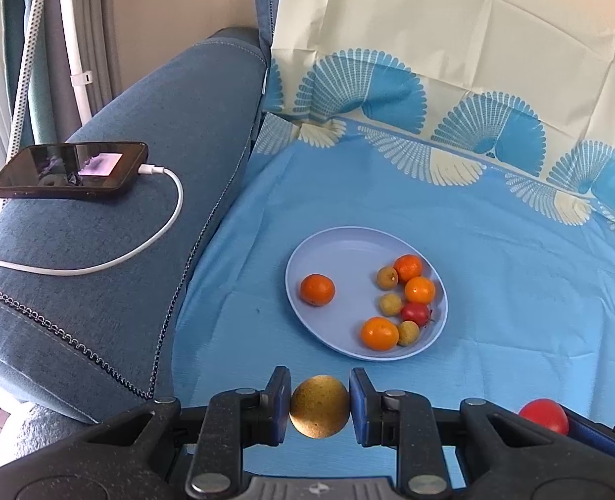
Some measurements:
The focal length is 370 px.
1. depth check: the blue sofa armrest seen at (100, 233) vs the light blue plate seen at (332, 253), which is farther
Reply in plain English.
Checking the blue sofa armrest seen at (100, 233) against the light blue plate seen at (332, 253), the farther from the camera turns out to be the light blue plate.
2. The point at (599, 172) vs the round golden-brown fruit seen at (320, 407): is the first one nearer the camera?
No
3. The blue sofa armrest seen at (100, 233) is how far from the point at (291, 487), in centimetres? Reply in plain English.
The 3D distance between the point at (291, 487) and the blue sofa armrest seen at (100, 233) comes to 26.4 centimetres.
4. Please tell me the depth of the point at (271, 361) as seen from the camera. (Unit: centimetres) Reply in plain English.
The point at (271, 361) appears at a camera distance of 35.4 centimetres.
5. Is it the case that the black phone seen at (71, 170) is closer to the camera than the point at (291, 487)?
No
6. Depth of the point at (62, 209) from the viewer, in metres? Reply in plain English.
The distance between the lens and the point at (62, 209) is 0.254 metres.
